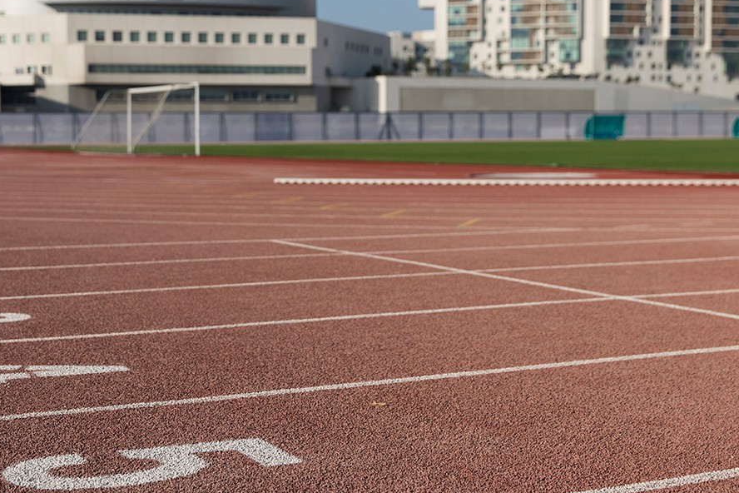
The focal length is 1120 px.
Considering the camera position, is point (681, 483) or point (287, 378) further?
point (287, 378)

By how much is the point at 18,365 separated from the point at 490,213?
41.3ft

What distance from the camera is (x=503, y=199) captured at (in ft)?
73.1

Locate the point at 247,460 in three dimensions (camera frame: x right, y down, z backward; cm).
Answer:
(-57, 100, -524)

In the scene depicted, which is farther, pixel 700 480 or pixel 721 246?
pixel 721 246

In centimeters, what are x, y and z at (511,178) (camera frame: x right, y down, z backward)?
(372, -178, -2955)

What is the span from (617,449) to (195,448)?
203 centimetres

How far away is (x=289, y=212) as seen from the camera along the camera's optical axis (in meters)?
19.2

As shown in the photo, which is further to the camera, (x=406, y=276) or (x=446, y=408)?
(x=406, y=276)

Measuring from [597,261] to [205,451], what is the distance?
7.93m

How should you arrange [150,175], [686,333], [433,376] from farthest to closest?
[150,175], [686,333], [433,376]

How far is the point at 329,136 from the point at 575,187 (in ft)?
157

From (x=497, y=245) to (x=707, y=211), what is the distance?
6.65 metres

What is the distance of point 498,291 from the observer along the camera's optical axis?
1029cm

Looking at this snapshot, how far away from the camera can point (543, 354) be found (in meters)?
7.58

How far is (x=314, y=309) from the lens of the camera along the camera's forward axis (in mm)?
9368

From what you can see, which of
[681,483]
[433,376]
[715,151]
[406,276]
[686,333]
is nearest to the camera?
[681,483]

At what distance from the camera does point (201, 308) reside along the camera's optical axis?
30.8 ft

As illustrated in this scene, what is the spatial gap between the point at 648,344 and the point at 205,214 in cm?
1193

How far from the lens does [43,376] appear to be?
6851mm

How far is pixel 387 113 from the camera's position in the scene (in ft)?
240

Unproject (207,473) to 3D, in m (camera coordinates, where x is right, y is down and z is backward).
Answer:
(-0.73, 1.02, -5.03)

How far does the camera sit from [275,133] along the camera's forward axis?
70.9 m
